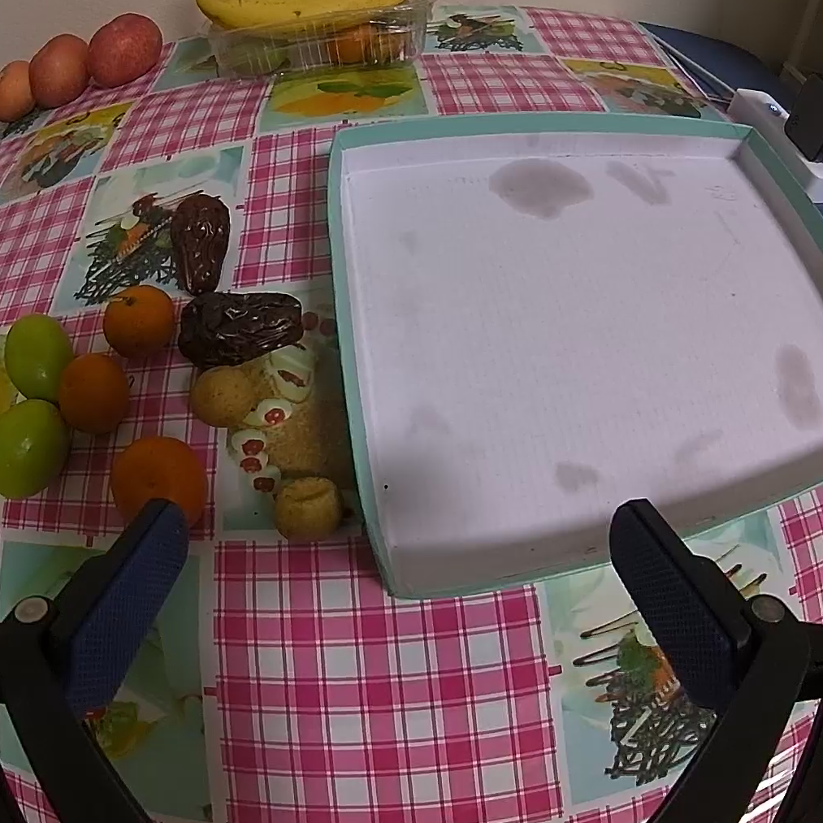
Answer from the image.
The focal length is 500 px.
Imagine arms parked at each side of the frame. Which arm, right or left, would need to stretch more to reach the dark wrinkled fruit @ 224,327?
right

Turning the photo upside down by spinning it 180 degrees, on which side would the tray @ 585,313 appear, right or left?
left

With x growing to the right, is centre_x minus the dark wrinkled fruit @ 224,327's x greater than zero?
yes

